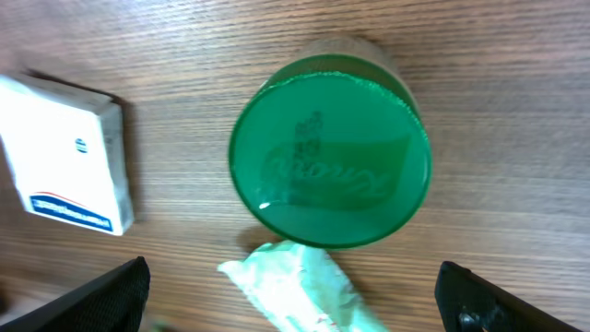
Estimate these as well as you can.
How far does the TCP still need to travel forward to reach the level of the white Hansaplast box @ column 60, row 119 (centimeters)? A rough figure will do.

11

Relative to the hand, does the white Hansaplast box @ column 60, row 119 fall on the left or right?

left

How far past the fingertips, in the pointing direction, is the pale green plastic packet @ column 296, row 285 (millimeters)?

74

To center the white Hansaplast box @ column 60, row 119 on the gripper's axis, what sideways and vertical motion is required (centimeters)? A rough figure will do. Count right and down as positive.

(-14, -2)

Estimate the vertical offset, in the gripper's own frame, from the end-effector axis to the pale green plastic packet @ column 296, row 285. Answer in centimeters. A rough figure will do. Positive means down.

8

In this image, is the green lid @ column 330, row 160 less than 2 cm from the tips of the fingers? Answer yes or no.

no

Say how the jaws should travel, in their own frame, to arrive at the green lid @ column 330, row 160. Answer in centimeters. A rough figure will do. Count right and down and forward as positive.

(1, -3, 1)

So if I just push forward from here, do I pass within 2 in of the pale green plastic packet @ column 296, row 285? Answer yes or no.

no

